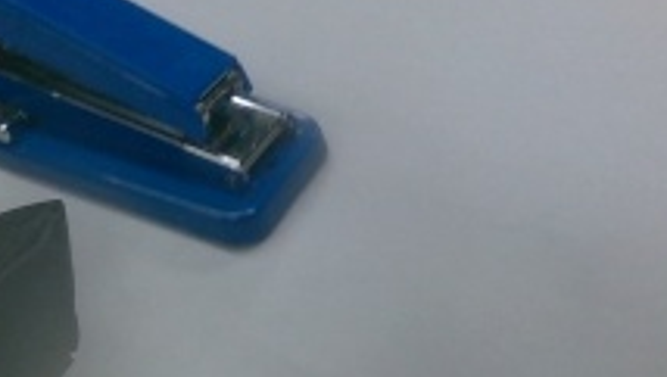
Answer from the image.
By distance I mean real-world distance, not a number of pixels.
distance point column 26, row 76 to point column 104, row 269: 2.7 in
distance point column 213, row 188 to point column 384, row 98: 2.8 in
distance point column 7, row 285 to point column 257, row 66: 7.0 in
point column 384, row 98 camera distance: 9.0 in
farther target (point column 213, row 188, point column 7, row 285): point column 213, row 188
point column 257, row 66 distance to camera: 9.6 in
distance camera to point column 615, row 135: 8.2 in
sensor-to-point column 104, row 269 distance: 7.2 in
